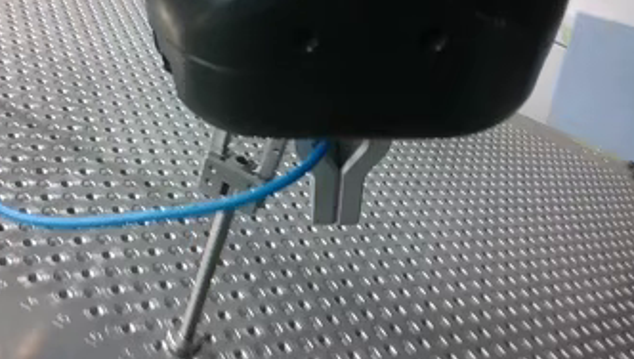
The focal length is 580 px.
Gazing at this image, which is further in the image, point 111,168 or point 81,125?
point 81,125

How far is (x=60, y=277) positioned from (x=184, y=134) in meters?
0.194

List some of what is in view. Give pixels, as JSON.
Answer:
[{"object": "cable", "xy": [71, 222]}]

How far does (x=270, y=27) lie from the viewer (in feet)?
0.256

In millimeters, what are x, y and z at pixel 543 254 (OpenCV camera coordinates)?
(205, 69, 542)

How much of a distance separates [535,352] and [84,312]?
11.99 inches

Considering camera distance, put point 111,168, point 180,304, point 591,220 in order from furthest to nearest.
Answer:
point 591,220 → point 111,168 → point 180,304

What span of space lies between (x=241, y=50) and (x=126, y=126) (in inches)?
16.56

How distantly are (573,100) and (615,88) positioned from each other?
8.2cm

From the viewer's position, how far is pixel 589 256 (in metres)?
0.570

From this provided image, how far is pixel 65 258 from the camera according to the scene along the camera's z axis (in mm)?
338

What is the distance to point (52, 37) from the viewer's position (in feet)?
1.834

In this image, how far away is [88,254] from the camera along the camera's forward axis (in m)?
0.347

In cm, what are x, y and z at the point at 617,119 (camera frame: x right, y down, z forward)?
(55.3, -11.1, 110.2)

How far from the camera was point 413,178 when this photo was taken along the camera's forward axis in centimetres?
57.8

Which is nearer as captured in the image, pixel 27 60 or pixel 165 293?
pixel 165 293

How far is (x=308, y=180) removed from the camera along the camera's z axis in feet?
1.660

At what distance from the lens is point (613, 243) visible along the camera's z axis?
61.3 centimetres
